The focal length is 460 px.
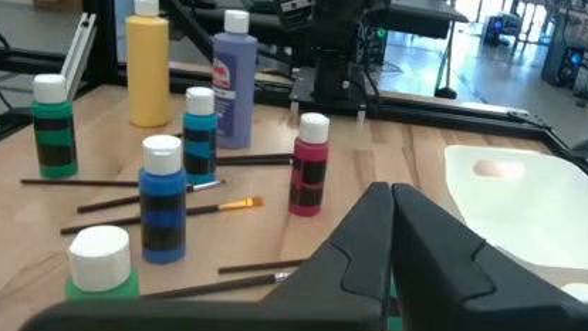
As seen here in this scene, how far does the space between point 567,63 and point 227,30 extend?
15.499 ft

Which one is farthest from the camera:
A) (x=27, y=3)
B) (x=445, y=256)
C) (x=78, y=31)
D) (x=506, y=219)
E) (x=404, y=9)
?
(x=27, y=3)

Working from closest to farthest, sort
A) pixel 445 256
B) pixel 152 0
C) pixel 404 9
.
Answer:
pixel 445 256 < pixel 152 0 < pixel 404 9

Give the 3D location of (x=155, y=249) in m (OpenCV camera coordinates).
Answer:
(-0.106, 0.065, 0.380)

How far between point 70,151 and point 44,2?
428.8cm

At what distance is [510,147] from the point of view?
0.687 meters

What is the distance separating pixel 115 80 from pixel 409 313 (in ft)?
2.506

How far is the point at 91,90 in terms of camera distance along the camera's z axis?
73.8 centimetres

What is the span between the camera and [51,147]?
47.7cm

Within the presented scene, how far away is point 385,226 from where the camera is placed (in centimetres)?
8.0

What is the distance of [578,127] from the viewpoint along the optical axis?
10.777 feet

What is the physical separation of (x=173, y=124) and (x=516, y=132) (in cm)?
53.7

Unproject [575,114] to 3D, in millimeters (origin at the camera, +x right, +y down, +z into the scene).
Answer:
(2380, -428, 3589)

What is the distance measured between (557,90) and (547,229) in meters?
4.562

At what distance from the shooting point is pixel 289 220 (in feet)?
1.488

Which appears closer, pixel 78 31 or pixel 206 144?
pixel 206 144

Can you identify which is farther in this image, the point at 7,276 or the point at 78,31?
the point at 78,31

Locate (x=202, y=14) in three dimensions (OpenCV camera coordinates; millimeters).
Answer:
(-210, -353, 1096)

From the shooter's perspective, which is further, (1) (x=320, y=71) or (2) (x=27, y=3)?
(2) (x=27, y=3)

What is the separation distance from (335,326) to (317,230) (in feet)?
1.345

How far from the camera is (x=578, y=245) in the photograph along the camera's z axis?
0.411 meters

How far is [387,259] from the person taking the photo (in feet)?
0.227

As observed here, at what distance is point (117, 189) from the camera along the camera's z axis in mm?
482
